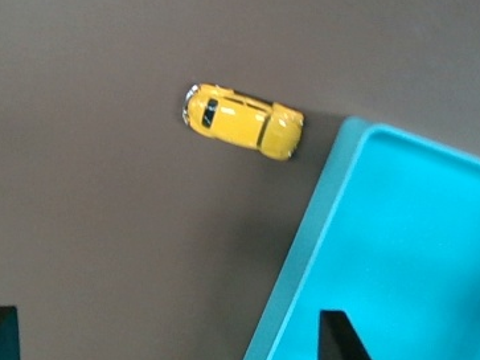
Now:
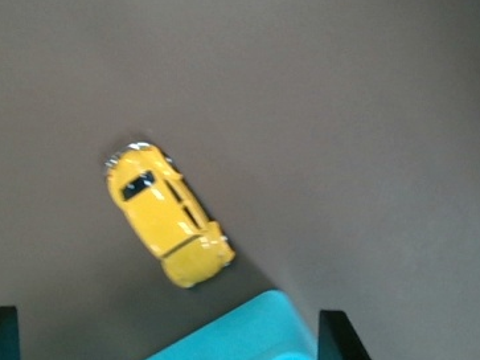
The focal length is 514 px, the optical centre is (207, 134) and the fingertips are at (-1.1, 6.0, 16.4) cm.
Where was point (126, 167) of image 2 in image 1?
[194, 110]
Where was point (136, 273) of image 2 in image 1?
[253, 167]
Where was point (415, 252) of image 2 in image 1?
[422, 26]
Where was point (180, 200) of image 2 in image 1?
[242, 102]
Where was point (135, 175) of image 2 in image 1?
[203, 110]
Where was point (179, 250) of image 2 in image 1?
[264, 135]
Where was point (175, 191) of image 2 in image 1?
[235, 99]
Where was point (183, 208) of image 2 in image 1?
[248, 105]
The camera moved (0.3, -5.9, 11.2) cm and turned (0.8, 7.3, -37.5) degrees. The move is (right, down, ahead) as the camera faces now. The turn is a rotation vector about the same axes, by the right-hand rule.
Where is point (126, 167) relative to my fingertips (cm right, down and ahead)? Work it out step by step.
In image 1: (194, 110)
Lens distortion: small
Without the rotation = (194, 110) rotated by (-0.8, -7.3, 37.5) degrees = (148, 93)
Parallax in y = 93 - 167 = -74 px
Pixels from centre = 93 - 134 = -41 px
Depth = (focal length × move down - pixels from centre × move ahead) / parallax = (514 × (-5.9) - (-41) × 11.2) / (-74) = (-3032.6 - (-459.2)) / (-74) = -2573.4 / (-74) = 34.8 cm
Right of the camera = (x - centre x) × depth / focal length = (126 - 207) × 34.8 / 514 = -5.5 cm
Down from the camera = (y - centre y) × depth / focal length = (167 - 134) × 34.8 / 514 = 2.2 cm
From the fingertips = (right, down, depth) - fingertips = (-5.5, 2.2, 34.8) - (-1.1, 6.0, 16.4) = (-4.4, -3.8, 18.4) cm
Between the fingers? no
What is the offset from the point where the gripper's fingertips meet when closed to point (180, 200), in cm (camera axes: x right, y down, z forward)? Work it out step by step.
In image 1: (242, 102)
Lens distortion: small
Without the rotation = (242, 102) rotated by (-0.8, -7.3, 37.5) degrees = (191, 116)
Parallax in y = 116 - 200 = -84 px
Pixels from centre = 116 - 134 = -18 px
Depth = (focal length × move down - pixels from centre × move ahead) / parallax = (514 × (-5.9) - (-18) × 11.2) / (-84) = (-3032.6 - (-201.6)) / (-84) = -2831 / (-84) = 33.7 cm
Right of the camera = (x - centre x) × depth / focal length = (180 - 207) × 33.7 / 514 = -1.8 cm
Down from the camera = (y - centre y) × depth / focal length = (200 - 134) × 33.7 / 514 = 4.3 cm
From the fingertips = (right, down, depth) - fingertips = (-1.8, 4.3, 33.7) - (-1.1, 6.0, 16.4) = (-0.7, -1.7, 17.3) cm
Between the fingers? no
